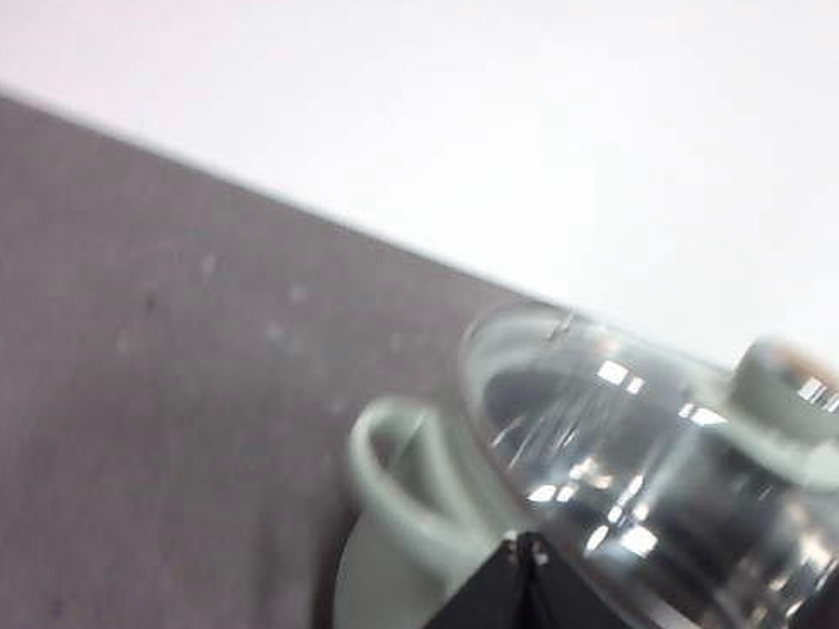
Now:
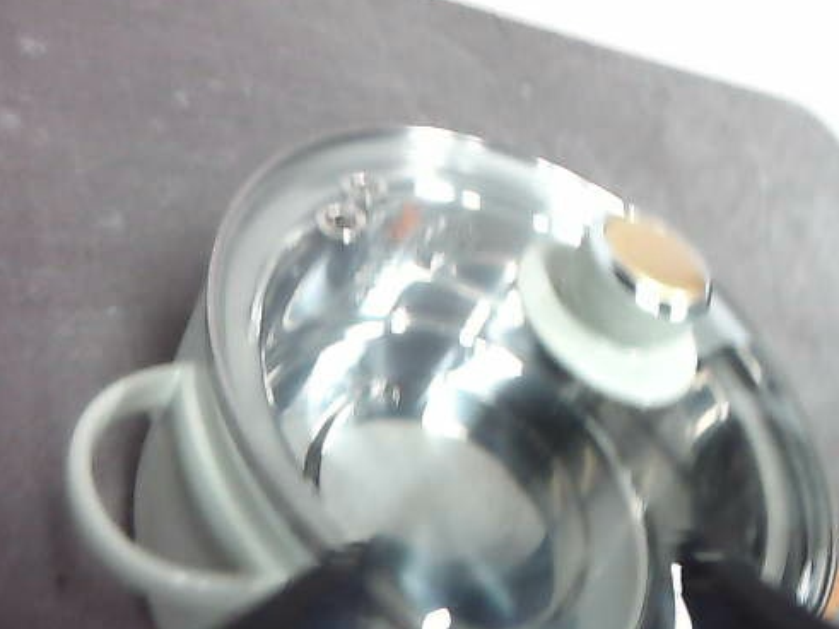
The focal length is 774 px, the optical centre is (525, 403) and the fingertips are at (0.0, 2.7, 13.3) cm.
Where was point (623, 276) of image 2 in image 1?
[787, 377]
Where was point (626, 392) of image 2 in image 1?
[793, 467]
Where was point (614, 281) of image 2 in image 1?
[780, 382]
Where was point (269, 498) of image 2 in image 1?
[493, 469]
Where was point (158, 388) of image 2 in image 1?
[407, 422]
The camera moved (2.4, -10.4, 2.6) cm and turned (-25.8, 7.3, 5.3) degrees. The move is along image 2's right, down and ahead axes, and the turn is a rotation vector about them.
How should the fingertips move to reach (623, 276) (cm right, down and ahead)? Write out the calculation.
Match in image 1: (787, 377)
Lens distortion: small
Without the rotation = (787, 377) rotated by (25.8, -7.3, -5.3) degrees = (686, -19)
Disparity in y = -19 - 276 = -295 px
Pixels from centre = -19 - 403 = -422 px
Depth = (focal length * move down - pixels from centre * move ahead) / disparity = (774 * (-10.4) - (-422) * 2.6) / (-295) = (-8049.6 - (-1097.2)) / (-295) = -6952.4 / (-295) = 23.6 cm
Right of the camera = (x - centre x) * depth / focal length = (623 - 525) * 23.6 / 774 = 3.0 cm
Down from the camera = (y - centre y) * depth / focal length = (276 - 403) * 23.6 / 774 = -3.9 cm
Offset = (right, down, depth) - fingertips = (3.0, -3.9, 23.6) - (0.0, 2.7, 13.3) = (3.0, -6.6, 10.3) cm
Is that point where the fingertips would close? no
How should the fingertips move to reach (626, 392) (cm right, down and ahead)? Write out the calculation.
Match in image 1: (793, 467)
Lens distortion: small
Without the rotation = (793, 467) rotated by (25.8, -7.3, -5.3) degrees = (689, 87)
Disparity in y = 87 - 392 = -305 px
Pixels from centre = 87 - 403 = -316 px
Depth = (focal length * move down - pixels from centre * move ahead) / disparity = (774 * (-10.4) - (-316) * 2.6) / (-305) = (-8049.6 - (-821.6)) / (-305) = -7228 / (-305) = 23.7 cm
Right of the camera = (x - centre x) * depth / focal length = (626 - 525) * 23.7 / 774 = 3.1 cm
Down from the camera = (y - centre y) * depth / focal length = (392 - 403) * 23.7 / 774 = -0.3 cm
Offset = (right, down, depth) - fingertips = (3.1, -0.3, 23.7) - (0.0, 2.7, 13.3) = (3.1, -3.0, 10.4) cm
Is that point where the fingertips would close? no
